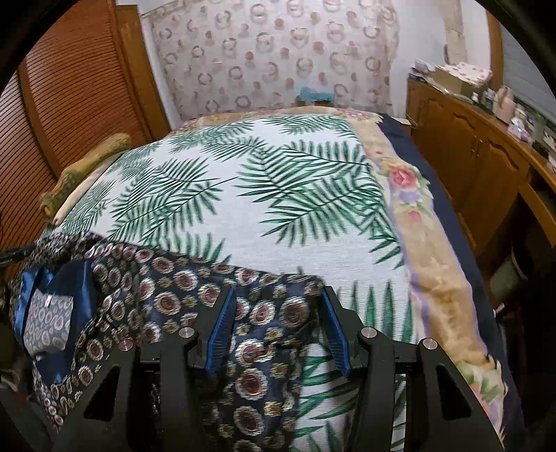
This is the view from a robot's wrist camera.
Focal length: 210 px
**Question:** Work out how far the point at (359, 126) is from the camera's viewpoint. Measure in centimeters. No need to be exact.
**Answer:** Approximately 97 centimeters.

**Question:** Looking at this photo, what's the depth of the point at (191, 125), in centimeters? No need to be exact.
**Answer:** Approximately 124 centimeters.

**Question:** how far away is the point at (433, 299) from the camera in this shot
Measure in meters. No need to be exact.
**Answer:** Approximately 0.36 meters.

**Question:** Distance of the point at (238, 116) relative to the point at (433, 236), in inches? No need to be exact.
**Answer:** Approximately 51 inches.

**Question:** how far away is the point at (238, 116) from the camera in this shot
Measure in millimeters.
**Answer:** Approximately 1257 millimeters.

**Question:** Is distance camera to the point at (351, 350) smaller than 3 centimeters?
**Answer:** No.

